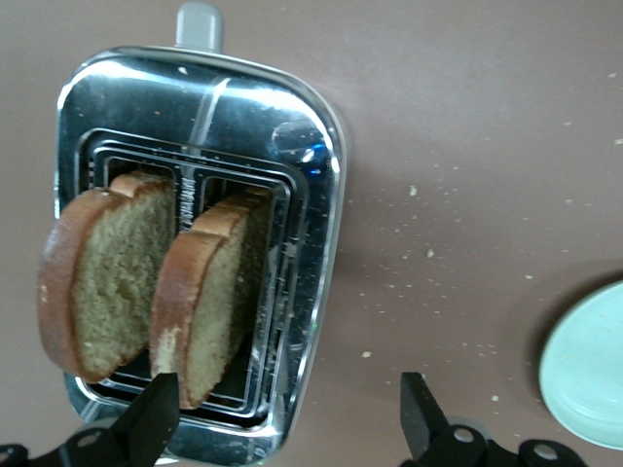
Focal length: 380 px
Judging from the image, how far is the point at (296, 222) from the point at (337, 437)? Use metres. 0.363
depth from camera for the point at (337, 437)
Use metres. 0.451
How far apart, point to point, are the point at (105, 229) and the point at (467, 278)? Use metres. 0.326
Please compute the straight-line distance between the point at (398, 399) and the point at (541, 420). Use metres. 0.160
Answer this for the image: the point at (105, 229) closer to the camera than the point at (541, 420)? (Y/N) Y.
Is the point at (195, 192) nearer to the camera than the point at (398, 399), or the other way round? point at (195, 192)
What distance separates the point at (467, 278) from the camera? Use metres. 0.377
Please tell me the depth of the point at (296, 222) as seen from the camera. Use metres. 0.188
